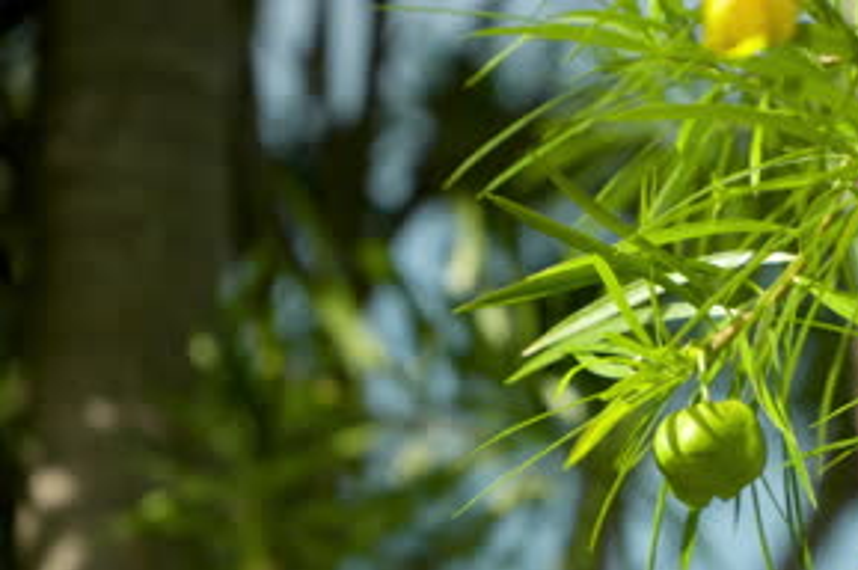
Q1. Camera-to-green fruit at (711,449) range (inches)?
A1. 31.4 inches

Q2. Camera-to-spot at pixel (660,372) range (inches)?
A2. 32.6 inches

Q3. Camera-to-spot at pixel (719,473) range (inches)?
A3. 31.5 inches

